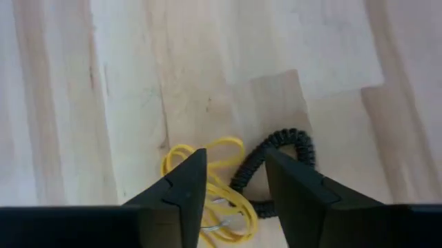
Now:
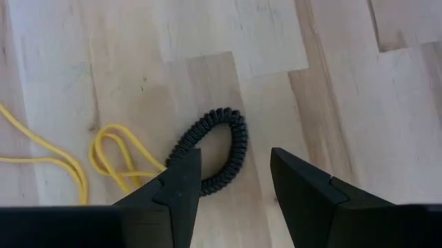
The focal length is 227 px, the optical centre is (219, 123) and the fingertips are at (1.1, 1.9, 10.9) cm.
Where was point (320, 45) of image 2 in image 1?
[398, 58]
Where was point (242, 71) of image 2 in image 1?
[308, 90]
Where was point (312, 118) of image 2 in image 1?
[390, 139]
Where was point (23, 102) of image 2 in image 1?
[105, 122]
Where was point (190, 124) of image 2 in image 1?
[255, 144]
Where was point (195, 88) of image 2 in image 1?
[260, 108]
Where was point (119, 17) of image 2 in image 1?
[185, 42]
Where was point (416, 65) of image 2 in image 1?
out of view
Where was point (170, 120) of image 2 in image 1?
[235, 140]
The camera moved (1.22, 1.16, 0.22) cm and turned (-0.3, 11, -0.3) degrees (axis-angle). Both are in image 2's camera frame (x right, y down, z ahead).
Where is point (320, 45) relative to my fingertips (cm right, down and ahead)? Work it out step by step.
In image 1: (398, 58)
Lens distortion: small
Corrected for the turn = (398, 58) rotated by (0.3, -11, 0.3) degrees = (336, 65)
Shift in y = 65 - 45 = 20 px
Pixels from centre = 65 - 123 = -58 px
Depth = (focal length · move down - pixels from centre · move ahead) / shift = (227 · 1.16 - (-58) · 0.22) / 20 = (263.32 - (-12.76)) / 20 = 276.08 / 20 = 13.8 cm
Right of the camera = (x - centre x) · depth / focal length = (320 - 219) · 13.8 / 227 = 6.1 cm
Down from the camera = (y - centre y) · depth / focal length = (45 - 123) · 13.8 / 227 = -4.7 cm
Offset = (right, down, depth) - fingertips = (6.1, -4.7, 13.8) - (1.1, 1.9, 10.9) = (5.0, -6.6, 2.9) cm
Would closing now pinch that exact spot? no
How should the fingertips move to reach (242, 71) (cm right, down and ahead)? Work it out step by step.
In image 1: (308, 90)
Lens distortion: small
Corrected for the turn = (308, 90) rotated by (0.3, -11, 0.3) degrees = (261, 91)
Shift in y = 91 - 71 = 20 px
Pixels from centre = 91 - 123 = -32 px
Depth = (focal length · move down - pixels from centre · move ahead) / shift = (227 · 1.16 - (-32) · 0.22) / 20 = (263.32 - (-7.04)) / 20 = 270.36 / 20 = 13.5 cm
Right of the camera = (x - centre x) · depth / focal length = (242 - 219) · 13.5 / 227 = 1.4 cm
Down from the camera = (y - centre y) · depth / focal length = (71 - 123) · 13.5 / 227 = -3.1 cm
Offset = (right, down, depth) - fingertips = (1.4, -3.1, 13.5) - (1.1, 1.9, 10.9) = (0.3, -5.0, 2.6) cm
Would closing now pinch that exact spot? no
